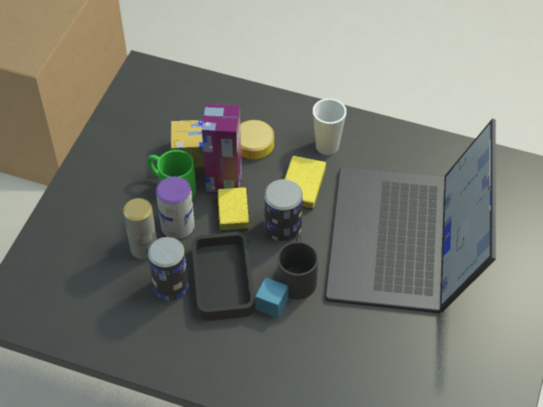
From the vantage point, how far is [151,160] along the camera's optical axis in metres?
2.140

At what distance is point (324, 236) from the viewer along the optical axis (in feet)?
6.880

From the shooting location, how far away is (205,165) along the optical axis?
6.852 feet

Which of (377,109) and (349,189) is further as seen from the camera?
(377,109)

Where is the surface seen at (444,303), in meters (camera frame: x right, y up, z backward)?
(0.319, -0.184, -1.969)

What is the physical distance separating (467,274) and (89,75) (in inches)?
67.59

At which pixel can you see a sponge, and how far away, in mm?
(232, 209), 2099 mm

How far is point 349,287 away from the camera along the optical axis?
2010 millimetres

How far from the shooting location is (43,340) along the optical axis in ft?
6.416

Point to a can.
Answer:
(256, 139)

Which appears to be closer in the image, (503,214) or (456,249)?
(456,249)

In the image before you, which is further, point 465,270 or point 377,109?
point 377,109

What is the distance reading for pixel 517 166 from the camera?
2203 mm

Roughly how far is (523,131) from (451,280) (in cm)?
162.8

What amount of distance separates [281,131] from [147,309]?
19.99 inches

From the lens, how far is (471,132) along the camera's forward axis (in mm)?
3468

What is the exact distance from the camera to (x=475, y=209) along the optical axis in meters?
1.961

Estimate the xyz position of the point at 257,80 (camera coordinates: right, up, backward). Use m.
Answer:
(-0.047, 0.416, -3.610)

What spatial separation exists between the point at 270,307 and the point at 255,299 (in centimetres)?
3.0
